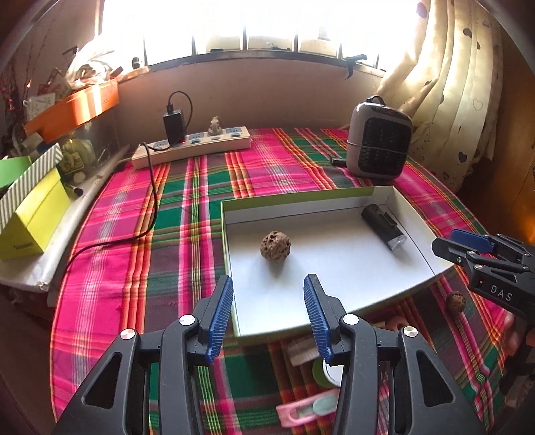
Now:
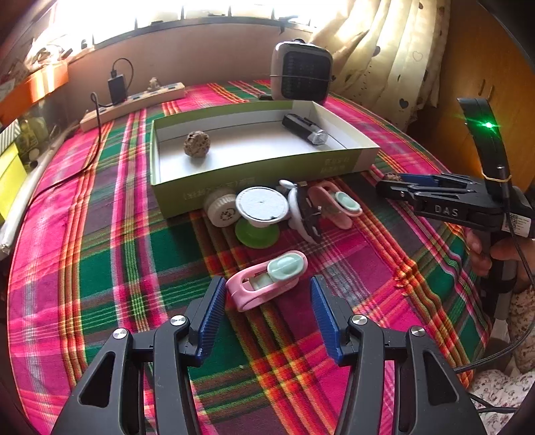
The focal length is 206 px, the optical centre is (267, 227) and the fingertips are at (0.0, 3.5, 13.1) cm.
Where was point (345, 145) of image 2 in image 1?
[420, 247]
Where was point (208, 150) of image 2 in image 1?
[288, 254]
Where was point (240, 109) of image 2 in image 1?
[319, 196]
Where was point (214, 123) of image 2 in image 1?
[292, 209]
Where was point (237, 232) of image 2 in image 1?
[314, 371]
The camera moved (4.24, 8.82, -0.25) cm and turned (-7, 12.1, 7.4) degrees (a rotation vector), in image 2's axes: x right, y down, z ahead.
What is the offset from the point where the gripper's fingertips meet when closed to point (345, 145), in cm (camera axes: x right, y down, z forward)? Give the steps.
Match in image 1: (420, 247)
Lens distortion: too large to triangulate
Depth by eye ≈ 25.3 cm
Right of the camera ≈ 10.7 cm
Down from the camera ≈ -11.3 cm
From the fingertips = (right, down, depth) - fingertips = (10.7, -11.3, 25.3) - (0.0, 3.5, 13.1) = (10.7, -14.8, 12.2) cm
Between the fingers? no
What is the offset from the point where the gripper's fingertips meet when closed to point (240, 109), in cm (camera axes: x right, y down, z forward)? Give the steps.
Match in image 1: (319, 196)
Lens distortion: too large to triangulate
Depth by eye ≈ 24.6 cm
Right of the camera ≈ -3.7 cm
Down from the camera ≈ -16.0 cm
From the fingertips = (right, down, depth) - fingertips = (-3.7, -16.0, 24.6) - (0.0, 3.5, 13.1) = (-3.7, -19.5, 11.5) cm
Between the fingers? no
